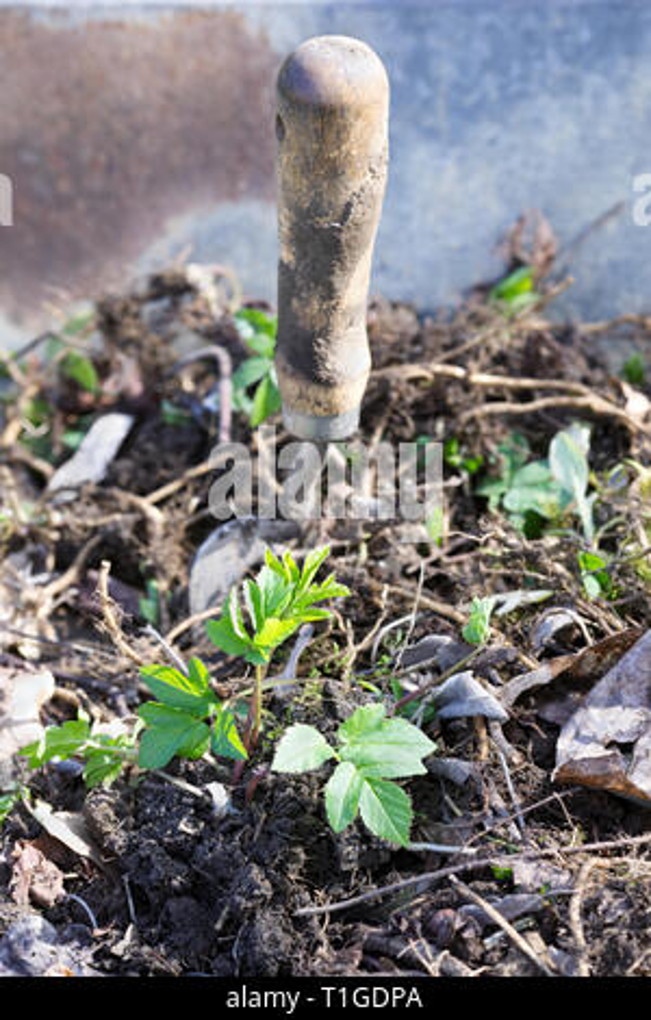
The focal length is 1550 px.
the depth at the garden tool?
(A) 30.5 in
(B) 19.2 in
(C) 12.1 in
B
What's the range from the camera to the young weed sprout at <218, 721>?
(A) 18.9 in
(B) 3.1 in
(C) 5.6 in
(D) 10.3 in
A
